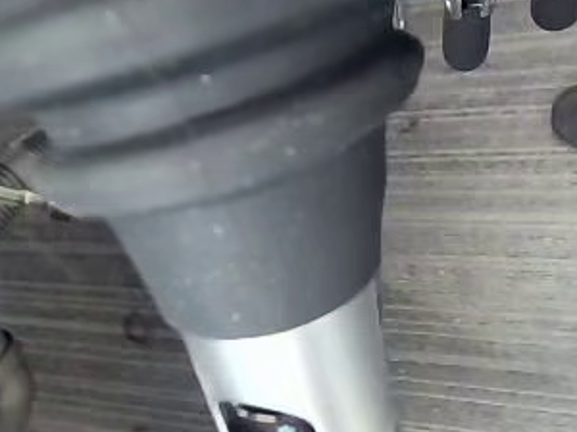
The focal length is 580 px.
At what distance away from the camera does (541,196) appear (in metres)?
0.590

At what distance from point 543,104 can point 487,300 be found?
0.707 feet

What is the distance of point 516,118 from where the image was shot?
0.589 m

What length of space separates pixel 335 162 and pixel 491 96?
59.0cm

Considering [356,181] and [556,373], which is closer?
[356,181]

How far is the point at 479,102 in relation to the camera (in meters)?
0.599

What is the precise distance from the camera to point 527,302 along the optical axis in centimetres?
60.9

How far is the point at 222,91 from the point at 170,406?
0.807m

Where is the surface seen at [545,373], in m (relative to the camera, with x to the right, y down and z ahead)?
(0.276, 0.170, 0.612)

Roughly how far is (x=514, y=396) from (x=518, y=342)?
0.201 ft

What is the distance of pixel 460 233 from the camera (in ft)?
2.049

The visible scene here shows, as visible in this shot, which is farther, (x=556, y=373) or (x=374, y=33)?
(x=556, y=373)

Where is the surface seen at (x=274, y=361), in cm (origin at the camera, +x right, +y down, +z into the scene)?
(-0.1, 1.6, 6.4)

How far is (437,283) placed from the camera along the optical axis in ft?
2.101

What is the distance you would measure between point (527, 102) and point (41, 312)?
705 mm

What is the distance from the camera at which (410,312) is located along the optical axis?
2.141ft

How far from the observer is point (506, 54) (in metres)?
0.583

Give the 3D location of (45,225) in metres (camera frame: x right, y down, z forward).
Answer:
(-0.340, 0.013, 0.837)

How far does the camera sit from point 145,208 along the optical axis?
53 mm

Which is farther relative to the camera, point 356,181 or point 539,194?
point 539,194

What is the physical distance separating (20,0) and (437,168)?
0.607 metres
